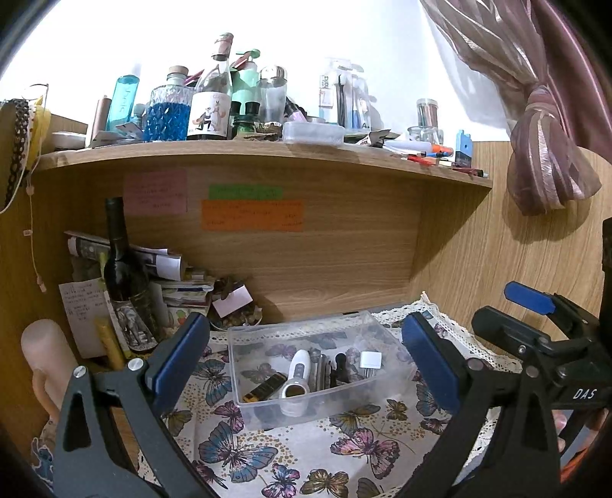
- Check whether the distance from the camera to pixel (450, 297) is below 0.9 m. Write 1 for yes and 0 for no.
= 1
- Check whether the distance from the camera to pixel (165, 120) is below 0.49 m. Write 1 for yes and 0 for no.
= 1
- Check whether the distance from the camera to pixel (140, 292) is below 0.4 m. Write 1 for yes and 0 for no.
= 1
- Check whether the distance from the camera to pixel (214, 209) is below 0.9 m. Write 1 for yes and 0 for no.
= 1
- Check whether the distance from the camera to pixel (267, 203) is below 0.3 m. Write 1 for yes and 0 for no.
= 0
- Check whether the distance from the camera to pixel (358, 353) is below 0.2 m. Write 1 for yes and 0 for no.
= 0
